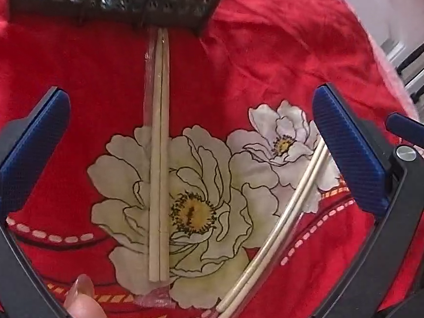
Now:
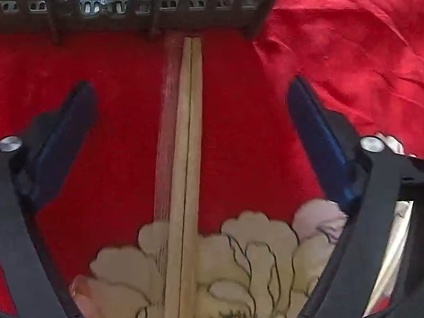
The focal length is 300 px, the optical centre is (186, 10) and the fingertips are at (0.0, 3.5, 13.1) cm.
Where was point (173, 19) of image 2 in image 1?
[153, 17]
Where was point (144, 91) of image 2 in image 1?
[134, 58]
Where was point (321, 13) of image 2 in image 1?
[245, 24]
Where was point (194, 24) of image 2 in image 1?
[165, 21]
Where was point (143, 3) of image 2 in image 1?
[137, 4]
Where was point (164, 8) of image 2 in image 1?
[149, 8]
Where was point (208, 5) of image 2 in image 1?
[175, 9]
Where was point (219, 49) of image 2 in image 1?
[178, 39]
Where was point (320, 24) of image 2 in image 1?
[243, 31]
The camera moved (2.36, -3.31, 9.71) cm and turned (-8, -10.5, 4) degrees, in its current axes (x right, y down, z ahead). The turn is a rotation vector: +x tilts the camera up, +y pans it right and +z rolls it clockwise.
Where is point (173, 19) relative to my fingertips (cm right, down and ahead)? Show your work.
Same point in image 1: (153, 17)
Lens distortion: small
Without the rotation = (153, 17) rotated by (8, 10.5, -4) degrees = (207, -25)
Parallax in y = -25 - 19 = -44 px
Pixels from centre = -25 - 10 = -35 px
Depth = (focal length * move down - pixels from centre * move ahead) / parallax = (300 * (-3.31) - (-35) * 9.71) / (-44) = (-993 - (-339.85)) / (-44) = -653.15 / (-44) = 14.8 cm
Right of the camera = (x - centre x) * depth / focal length = (173 - 186) * 14.8 / 300 = -0.6 cm
Down from the camera = (y - centre y) * depth / focal length = (19 - 10) * 14.8 / 300 = 0.4 cm
From the fingertips = (right, down, depth) - fingertips = (-0.6, 0.4, 14.8) - (0.0, 3.5, 13.1) = (-0.6, -3.1, 1.7) cm
Between the fingers? no
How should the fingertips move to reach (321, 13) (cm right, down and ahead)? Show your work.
Same point in image 1: (245, 24)
Lens distortion: large, but it mostly cancels out here
Without the rotation = (245, 24) rotated by (8, 10.5, -4) degrees = (305, -25)
Parallax in y = -25 - 13 = -38 px
Pixels from centre = -25 - 10 = -35 px
Depth = (focal length * move down - pixels from centre * move ahead) / parallax = (300 * (-3.31) - (-35) * 9.71) / (-38) = (-993 - (-339.85)) / (-38) = -653.15 / (-38) = 17.2 cm
Right of the camera ~ 8.3 cm
Down from the camera ~ 0.2 cm
From the fingertips = (right, down, depth) - fingertips = (8.3, 0.2, 17.2) - (0.0, 3.5, 13.1) = (8.3, -3.3, 4.1) cm
Between the fingers? no
